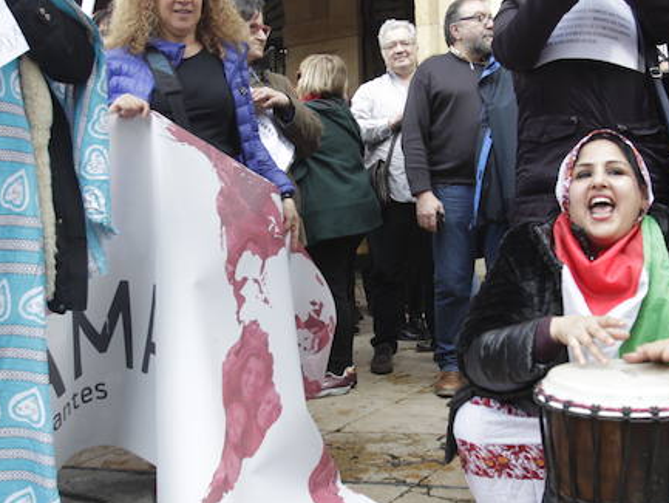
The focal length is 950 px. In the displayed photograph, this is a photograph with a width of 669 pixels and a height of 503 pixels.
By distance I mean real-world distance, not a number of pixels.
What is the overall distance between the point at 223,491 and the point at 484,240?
2343 mm

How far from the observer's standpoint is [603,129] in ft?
9.00

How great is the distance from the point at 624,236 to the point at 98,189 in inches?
57.5

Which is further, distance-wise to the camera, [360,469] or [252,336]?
[360,469]

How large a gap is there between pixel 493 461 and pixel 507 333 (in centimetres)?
36

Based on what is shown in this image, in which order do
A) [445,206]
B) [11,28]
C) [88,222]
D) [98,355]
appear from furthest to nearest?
1. [445,206]
2. [98,355]
3. [88,222]
4. [11,28]

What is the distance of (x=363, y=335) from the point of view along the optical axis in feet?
25.3

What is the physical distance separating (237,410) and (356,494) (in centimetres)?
55

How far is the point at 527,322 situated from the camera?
95.1 inches

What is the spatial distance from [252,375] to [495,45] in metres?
1.32

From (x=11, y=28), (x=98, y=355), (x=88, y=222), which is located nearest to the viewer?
(x=11, y=28)

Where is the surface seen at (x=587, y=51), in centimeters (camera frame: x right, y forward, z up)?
(78, 285, 62)

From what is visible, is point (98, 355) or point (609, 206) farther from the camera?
point (98, 355)

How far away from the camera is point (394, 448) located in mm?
4021

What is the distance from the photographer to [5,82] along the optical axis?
2.48 m

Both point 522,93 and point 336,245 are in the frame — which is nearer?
point 522,93

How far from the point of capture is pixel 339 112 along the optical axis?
18.0ft

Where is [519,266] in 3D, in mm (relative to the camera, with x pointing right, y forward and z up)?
(506, 2549, -42)

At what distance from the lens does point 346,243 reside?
18.2 feet

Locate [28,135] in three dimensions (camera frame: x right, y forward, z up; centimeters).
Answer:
(-79, 255, 30)

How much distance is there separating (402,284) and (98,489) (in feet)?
9.35

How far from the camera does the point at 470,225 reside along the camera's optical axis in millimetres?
5088

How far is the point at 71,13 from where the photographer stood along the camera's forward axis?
258 centimetres
